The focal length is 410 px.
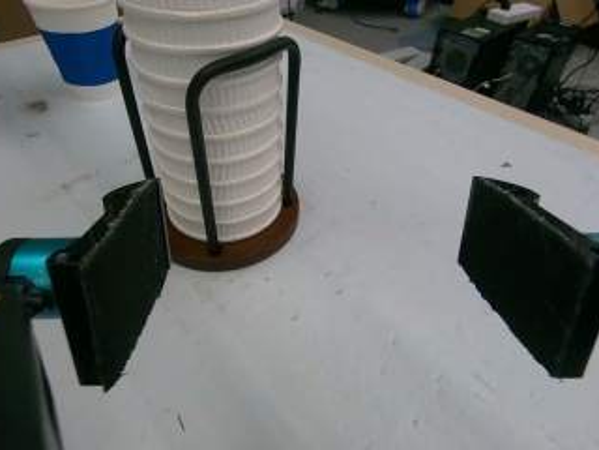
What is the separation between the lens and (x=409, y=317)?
0.773ft

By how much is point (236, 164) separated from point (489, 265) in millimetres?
149

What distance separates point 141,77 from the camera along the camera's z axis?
19.5 cm

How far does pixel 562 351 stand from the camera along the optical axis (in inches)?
3.01

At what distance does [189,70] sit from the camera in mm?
179

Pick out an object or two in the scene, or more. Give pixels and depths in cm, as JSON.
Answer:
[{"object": "lone cup", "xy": [83, 47], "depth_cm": 36.8}]

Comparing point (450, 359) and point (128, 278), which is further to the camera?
point (450, 359)

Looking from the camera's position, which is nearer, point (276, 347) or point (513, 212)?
point (513, 212)

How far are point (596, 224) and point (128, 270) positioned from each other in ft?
1.09

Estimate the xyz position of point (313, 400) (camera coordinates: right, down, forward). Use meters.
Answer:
(0.007, 0.085, 0.199)

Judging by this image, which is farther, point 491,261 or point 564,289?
point 491,261

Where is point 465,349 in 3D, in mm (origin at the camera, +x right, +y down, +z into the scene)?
(89, 67, 223)

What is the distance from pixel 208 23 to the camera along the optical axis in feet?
0.55

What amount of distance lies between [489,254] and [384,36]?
2.69 metres

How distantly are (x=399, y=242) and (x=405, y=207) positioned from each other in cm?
3.8

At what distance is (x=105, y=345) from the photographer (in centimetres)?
7.3

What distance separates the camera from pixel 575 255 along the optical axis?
0.07 m

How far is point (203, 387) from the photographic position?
0.657 ft
